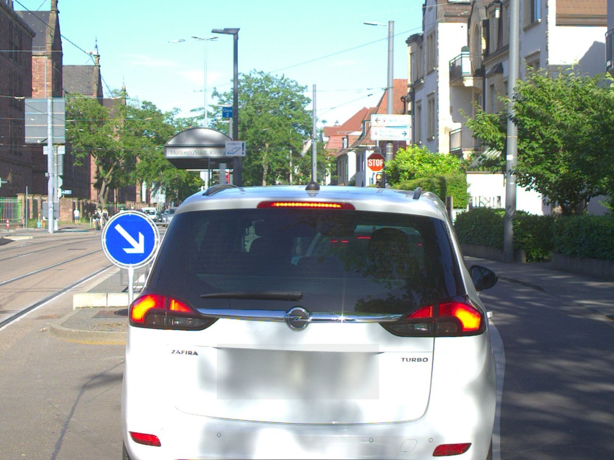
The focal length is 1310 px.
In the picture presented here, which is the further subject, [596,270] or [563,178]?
[563,178]

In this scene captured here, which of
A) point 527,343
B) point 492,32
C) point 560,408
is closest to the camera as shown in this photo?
point 560,408

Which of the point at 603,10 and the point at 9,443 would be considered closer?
the point at 9,443

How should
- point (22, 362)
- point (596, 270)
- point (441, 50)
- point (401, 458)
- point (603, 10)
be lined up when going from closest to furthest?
point (401, 458) → point (22, 362) → point (596, 270) → point (603, 10) → point (441, 50)

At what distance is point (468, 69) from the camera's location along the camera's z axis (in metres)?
65.1

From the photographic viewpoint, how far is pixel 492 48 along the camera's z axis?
63.9 metres

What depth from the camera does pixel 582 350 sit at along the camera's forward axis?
48.5ft

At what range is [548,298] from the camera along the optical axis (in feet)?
75.6

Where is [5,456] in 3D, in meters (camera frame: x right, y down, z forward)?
(-1.84, 1.38, 8.01)

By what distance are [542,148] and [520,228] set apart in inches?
86.6

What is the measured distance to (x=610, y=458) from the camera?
27.6 feet

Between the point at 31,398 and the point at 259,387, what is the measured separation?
4999 millimetres

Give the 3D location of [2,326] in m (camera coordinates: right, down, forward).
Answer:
(-3.88, 1.22, 16.70)

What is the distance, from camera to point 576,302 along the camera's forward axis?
22060mm

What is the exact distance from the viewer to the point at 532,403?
1075 centimetres

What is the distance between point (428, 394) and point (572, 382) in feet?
21.3

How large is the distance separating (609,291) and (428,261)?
1892 centimetres

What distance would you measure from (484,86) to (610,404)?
5692 cm

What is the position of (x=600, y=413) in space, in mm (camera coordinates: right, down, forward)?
(2288, 1418, 10284)

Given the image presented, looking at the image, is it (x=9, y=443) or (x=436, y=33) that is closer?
(x=9, y=443)

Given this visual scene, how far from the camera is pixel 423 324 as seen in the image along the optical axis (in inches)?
231

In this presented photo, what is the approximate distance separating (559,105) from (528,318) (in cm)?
1626

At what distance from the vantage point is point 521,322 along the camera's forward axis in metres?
18.1
